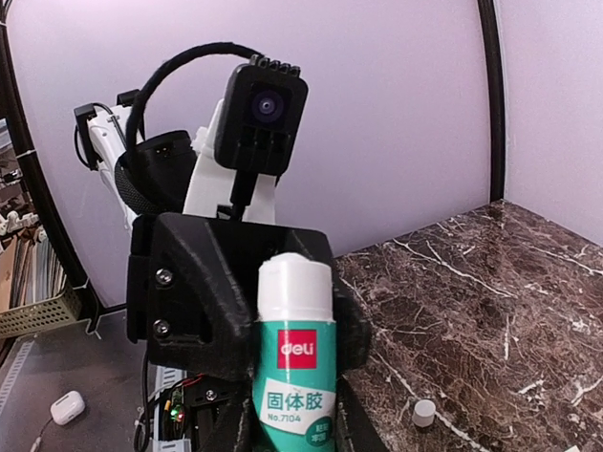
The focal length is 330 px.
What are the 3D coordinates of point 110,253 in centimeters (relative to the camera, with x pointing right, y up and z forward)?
(-37.3, -5.4, 56.5)

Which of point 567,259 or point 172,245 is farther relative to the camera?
point 567,259

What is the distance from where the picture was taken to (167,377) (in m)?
0.415

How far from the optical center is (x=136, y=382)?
0.410m

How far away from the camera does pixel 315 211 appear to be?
65.3cm

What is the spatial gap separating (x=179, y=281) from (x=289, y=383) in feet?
0.228

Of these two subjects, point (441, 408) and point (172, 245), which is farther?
point (441, 408)

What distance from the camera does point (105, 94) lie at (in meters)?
0.458

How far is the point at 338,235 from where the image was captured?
69.1 cm

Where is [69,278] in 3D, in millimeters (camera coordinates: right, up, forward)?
(-460, -104, 532)

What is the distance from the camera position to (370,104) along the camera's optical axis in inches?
23.84

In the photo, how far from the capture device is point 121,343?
49.4cm

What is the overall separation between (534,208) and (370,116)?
1.559 feet

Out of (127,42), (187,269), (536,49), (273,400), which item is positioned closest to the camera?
(273,400)

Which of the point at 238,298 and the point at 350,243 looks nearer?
the point at 238,298

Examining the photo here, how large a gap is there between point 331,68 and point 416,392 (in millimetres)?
540

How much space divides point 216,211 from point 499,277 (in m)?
0.503

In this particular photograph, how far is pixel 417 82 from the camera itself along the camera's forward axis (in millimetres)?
617

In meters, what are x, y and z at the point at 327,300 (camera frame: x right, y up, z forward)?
(0.007, -0.020, 0.087)

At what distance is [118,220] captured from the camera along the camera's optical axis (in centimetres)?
54.9

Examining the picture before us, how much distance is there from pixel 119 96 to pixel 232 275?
14.85 inches

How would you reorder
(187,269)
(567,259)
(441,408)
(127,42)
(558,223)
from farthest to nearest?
1. (558,223)
2. (567,259)
3. (127,42)
4. (441,408)
5. (187,269)

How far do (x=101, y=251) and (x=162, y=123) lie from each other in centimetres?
27.7
